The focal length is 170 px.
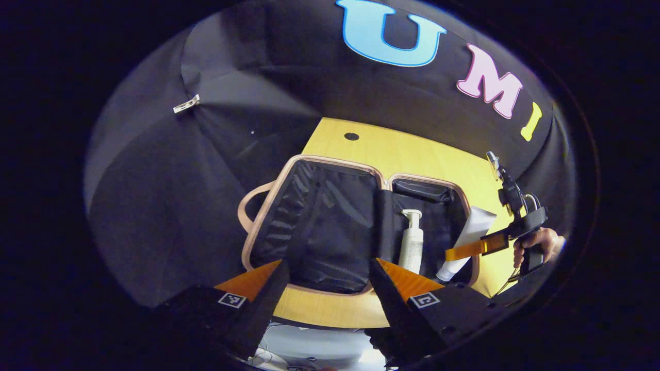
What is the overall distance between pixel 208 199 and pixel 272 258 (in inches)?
15.71

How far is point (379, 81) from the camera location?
0.41m

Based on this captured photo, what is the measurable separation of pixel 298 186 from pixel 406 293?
304mm

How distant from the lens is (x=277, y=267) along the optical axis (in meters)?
0.12

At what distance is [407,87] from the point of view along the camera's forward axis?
1.341 ft

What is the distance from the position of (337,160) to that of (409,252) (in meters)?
0.28

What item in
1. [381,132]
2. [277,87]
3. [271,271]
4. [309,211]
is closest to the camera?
[271,271]

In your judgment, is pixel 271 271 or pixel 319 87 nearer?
pixel 271 271

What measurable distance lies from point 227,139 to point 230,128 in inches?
1.97

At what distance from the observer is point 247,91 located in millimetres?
422

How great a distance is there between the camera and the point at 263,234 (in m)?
0.25

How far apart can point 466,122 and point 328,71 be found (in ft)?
1.86

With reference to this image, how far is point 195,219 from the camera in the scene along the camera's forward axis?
0.39 meters

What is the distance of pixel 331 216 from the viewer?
30.5 cm

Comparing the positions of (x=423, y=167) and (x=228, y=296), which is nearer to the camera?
(x=228, y=296)

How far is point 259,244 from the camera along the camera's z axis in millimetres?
240

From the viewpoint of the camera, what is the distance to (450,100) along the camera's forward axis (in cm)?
39.4

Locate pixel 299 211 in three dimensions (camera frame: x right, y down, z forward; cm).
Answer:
(-6.4, 4.7, 30.8)

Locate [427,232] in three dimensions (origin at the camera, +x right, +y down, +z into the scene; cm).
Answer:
(22.2, 11.5, 33.7)

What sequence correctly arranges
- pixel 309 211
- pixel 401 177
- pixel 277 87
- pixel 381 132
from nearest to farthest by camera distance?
pixel 309 211 → pixel 401 177 → pixel 277 87 → pixel 381 132

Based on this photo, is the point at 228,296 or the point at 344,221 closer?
the point at 228,296

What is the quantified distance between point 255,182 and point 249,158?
134 millimetres

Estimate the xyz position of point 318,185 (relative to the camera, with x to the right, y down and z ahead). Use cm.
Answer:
(-3.1, -0.8, 35.2)
